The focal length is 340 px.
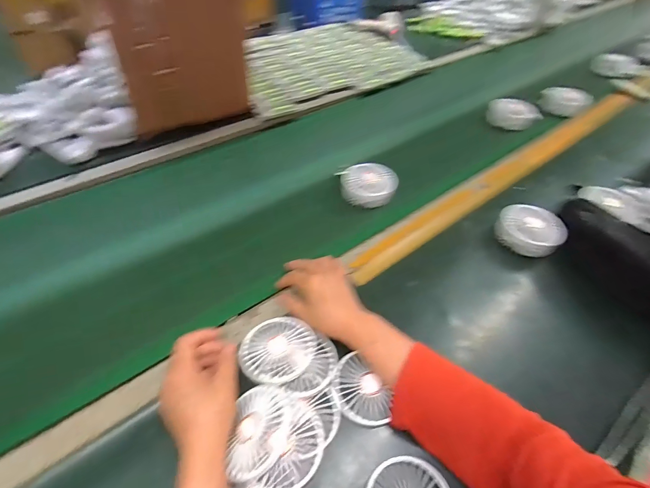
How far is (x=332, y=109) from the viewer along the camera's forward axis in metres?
0.874

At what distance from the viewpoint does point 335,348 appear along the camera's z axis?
1.433ft

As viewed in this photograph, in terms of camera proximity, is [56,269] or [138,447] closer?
[138,447]

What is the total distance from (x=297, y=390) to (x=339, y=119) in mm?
684

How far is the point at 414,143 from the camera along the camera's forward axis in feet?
2.825

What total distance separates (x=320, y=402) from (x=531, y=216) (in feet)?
1.456

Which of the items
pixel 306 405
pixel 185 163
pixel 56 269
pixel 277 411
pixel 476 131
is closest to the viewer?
pixel 277 411

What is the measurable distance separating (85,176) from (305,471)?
0.666 metres

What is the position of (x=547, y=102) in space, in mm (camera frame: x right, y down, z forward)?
(603, -383, 917)

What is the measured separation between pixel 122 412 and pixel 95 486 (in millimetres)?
73

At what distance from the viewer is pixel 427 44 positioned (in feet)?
3.977

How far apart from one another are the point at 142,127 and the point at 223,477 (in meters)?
0.651

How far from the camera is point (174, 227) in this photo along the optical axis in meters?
0.585

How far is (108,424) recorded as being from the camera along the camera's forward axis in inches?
15.13

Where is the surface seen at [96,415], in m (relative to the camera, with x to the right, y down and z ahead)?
(-0.259, 0.194, 0.385)

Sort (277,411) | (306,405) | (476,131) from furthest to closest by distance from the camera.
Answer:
(476,131)
(306,405)
(277,411)

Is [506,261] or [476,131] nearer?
[506,261]

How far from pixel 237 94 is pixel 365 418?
716mm

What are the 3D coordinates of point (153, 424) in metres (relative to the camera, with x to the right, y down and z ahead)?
(-0.187, 0.197, 0.369)

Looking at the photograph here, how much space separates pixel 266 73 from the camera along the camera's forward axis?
35.32 inches

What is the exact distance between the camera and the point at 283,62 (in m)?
0.999

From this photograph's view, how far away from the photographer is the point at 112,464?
0.344 metres
